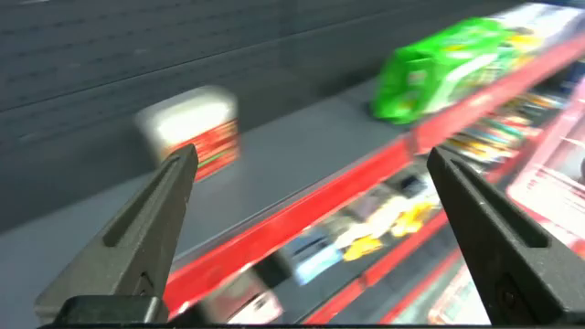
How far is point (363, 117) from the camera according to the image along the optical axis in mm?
447

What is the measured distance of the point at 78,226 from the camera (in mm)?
328

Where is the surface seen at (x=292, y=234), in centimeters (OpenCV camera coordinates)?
(0.1, 7.4, 34.8)

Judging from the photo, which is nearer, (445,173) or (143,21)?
(445,173)

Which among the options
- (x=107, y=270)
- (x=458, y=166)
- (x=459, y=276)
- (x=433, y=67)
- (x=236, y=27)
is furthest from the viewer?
(x=459, y=276)

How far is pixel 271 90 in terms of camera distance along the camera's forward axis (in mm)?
516

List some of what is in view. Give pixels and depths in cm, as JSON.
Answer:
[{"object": "tub", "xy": [192, 128], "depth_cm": 31.6}]

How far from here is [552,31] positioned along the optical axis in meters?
0.62

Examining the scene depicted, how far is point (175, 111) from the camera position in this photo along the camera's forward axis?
0.32 m

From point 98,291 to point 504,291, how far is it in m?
0.11

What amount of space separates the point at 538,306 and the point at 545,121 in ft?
4.65

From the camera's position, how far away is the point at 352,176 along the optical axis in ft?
1.22

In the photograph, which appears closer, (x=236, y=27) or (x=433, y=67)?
(x=433, y=67)

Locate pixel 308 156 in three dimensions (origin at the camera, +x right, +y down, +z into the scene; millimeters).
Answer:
(22, -17, 379)

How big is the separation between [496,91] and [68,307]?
2.070ft

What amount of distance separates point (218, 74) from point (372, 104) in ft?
0.89

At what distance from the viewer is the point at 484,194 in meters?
0.10

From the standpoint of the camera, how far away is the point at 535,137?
1.08 m
